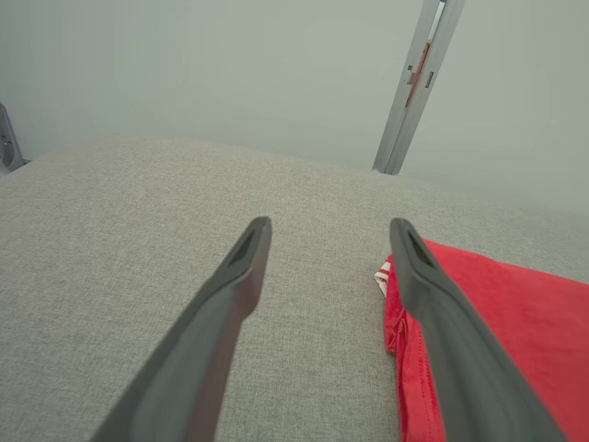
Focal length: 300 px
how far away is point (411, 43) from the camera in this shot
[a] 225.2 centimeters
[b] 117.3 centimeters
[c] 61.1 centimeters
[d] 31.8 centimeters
[c] 61.1 centimeters
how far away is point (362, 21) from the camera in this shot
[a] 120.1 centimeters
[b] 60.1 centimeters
[b] 60.1 centimeters
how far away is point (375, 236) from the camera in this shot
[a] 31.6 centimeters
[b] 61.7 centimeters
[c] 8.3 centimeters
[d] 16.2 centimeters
[a] 31.6 centimeters
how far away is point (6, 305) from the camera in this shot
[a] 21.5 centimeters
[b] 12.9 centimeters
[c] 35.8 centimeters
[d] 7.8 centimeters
[a] 21.5 centimeters
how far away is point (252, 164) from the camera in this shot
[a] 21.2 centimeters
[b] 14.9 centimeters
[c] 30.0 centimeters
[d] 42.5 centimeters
[d] 42.5 centimeters
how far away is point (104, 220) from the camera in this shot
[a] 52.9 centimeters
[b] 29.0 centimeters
[b] 29.0 centimeters
